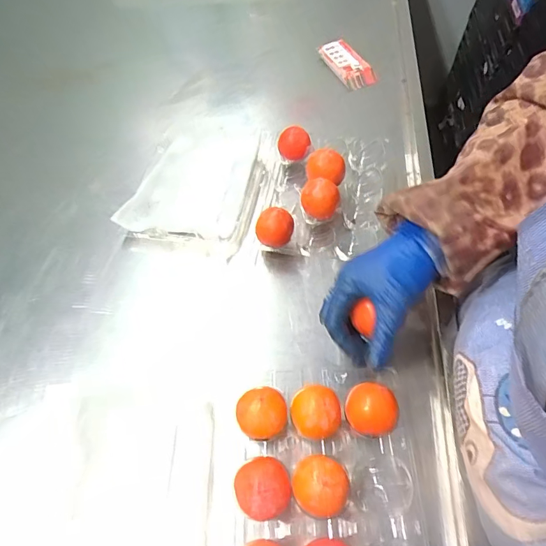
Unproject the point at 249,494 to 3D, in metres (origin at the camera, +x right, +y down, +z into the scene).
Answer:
(-0.018, 0.167, 0.315)

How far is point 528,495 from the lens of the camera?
0.27m

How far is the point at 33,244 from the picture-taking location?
0.51m

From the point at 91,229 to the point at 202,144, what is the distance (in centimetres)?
18.9

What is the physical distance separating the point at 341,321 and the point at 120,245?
1.014 ft

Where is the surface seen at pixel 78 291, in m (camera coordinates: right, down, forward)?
(-0.224, 0.021, 0.482)

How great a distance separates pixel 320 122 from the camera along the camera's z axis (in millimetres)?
654

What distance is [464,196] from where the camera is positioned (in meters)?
0.32

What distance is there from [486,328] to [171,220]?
367 millimetres

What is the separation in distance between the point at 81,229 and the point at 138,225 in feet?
0.28

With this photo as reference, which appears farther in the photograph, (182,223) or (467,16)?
(467,16)

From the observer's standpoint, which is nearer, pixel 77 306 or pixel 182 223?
pixel 77 306

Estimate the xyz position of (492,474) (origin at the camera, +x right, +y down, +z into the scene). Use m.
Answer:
(0.148, 0.136, 0.282)

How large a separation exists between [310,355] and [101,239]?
0.976ft

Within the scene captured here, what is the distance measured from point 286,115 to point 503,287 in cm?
41.0

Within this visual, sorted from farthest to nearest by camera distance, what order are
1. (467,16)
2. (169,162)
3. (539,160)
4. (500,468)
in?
(467,16) → (169,162) → (539,160) → (500,468)

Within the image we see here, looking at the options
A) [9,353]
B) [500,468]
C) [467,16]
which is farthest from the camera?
[467,16]

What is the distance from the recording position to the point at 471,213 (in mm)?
319

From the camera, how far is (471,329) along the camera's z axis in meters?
0.35

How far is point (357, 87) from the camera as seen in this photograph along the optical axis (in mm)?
658

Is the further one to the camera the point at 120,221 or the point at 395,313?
the point at 120,221

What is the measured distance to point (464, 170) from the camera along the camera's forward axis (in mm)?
322

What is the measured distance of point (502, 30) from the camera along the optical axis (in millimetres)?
1215
